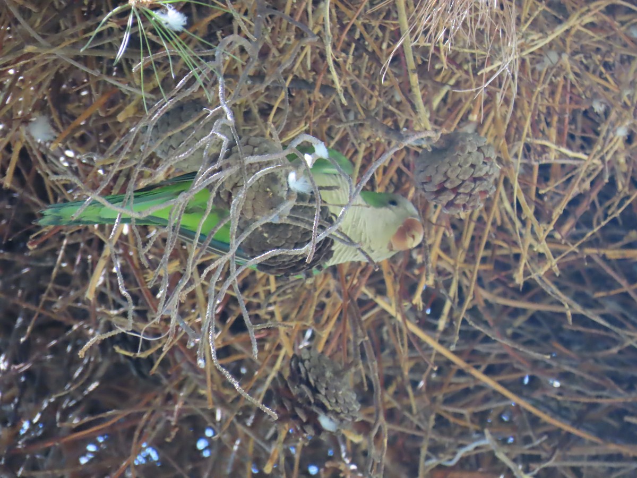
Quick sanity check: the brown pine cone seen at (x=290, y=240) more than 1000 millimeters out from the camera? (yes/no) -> no
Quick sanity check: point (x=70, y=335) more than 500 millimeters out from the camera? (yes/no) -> yes
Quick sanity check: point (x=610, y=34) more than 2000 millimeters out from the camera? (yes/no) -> no
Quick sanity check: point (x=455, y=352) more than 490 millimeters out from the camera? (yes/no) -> yes
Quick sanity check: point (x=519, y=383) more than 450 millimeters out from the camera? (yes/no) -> yes
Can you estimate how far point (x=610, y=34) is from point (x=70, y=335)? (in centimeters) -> around 54.0 centimeters
